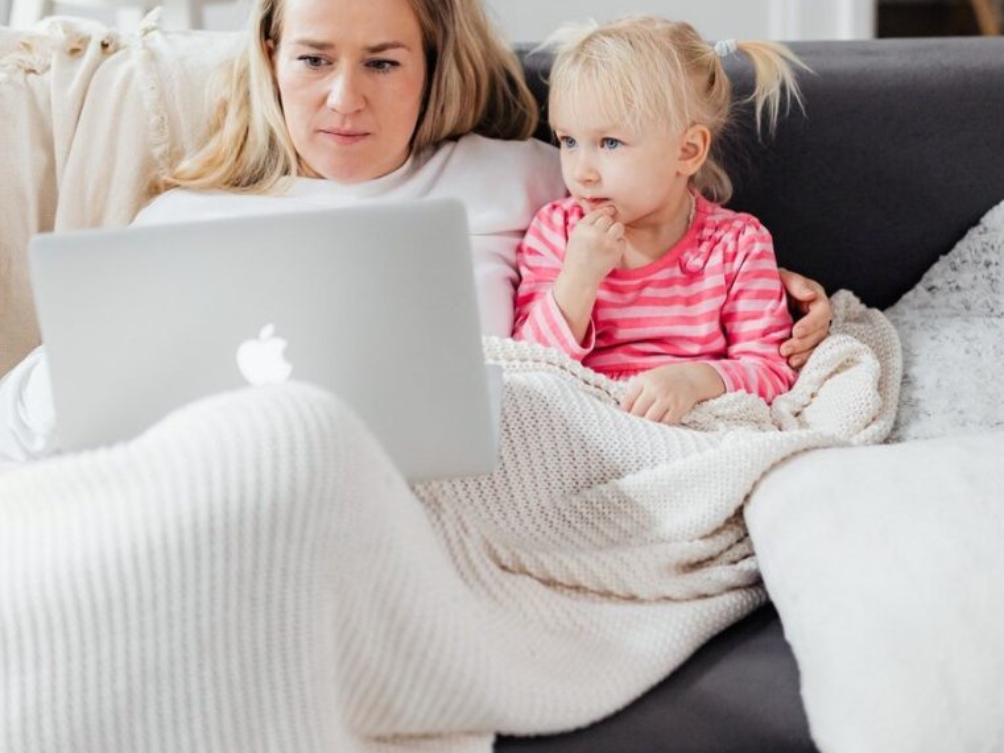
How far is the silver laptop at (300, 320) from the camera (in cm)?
212.7
